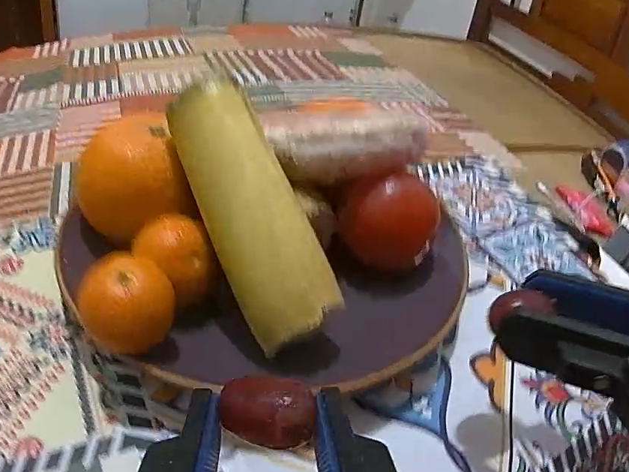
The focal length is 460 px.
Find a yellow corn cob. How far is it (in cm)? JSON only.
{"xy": [254, 223], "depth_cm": 16.2}
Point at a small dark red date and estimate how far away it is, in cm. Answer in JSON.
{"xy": [269, 425], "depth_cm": 11.4}
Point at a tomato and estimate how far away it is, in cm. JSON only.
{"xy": [389, 223], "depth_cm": 19.4}
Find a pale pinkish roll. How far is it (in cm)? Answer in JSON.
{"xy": [344, 140], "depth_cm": 18.6}
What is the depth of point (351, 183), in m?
0.201
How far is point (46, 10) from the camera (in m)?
1.534
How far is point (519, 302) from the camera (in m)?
0.135
